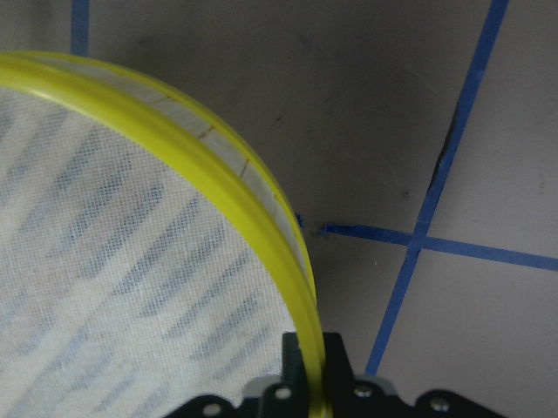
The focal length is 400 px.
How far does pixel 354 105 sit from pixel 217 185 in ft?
0.570

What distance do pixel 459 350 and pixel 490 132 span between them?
176 millimetres

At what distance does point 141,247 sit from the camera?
148mm

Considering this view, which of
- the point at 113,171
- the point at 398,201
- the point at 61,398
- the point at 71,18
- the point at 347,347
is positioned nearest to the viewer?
the point at 113,171

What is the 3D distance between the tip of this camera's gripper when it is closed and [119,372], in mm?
81

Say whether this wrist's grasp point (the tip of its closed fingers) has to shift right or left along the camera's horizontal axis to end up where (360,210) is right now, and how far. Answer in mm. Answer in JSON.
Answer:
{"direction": "right", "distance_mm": 42}

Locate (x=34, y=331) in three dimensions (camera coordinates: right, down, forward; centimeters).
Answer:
(-10.1, 5.1, 16.3)

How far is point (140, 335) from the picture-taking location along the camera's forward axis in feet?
0.525

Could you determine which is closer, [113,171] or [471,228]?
[113,171]

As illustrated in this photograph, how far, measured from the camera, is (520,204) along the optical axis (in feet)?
0.913

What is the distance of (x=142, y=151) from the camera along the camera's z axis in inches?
5.31

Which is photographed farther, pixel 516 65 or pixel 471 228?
pixel 471 228

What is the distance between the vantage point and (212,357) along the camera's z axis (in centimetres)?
16.0

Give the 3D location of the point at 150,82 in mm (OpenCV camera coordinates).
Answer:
(-43, -40, 128)

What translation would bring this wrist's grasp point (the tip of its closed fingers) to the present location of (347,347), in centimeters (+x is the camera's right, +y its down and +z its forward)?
(4.0, 5.2, 16.2)

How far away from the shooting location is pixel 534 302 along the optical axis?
0.308 meters

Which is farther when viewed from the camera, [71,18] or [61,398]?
[71,18]

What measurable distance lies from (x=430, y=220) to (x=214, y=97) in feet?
0.552

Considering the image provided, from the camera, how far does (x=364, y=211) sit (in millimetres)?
279

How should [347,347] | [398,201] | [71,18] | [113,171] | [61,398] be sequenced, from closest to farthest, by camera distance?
[113,171] → [61,398] → [71,18] → [398,201] → [347,347]

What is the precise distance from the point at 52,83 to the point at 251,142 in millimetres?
170

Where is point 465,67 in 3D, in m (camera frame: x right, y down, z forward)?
(0.110, -0.085, 0.245)

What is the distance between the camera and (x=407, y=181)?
27.1cm

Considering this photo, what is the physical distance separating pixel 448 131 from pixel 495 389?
9.15 inches

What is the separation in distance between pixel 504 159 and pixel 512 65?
60mm

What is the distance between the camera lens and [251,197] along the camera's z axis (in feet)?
0.350

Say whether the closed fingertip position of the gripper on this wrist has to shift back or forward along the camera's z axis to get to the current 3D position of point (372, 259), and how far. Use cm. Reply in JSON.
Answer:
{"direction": "forward", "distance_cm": 13.3}
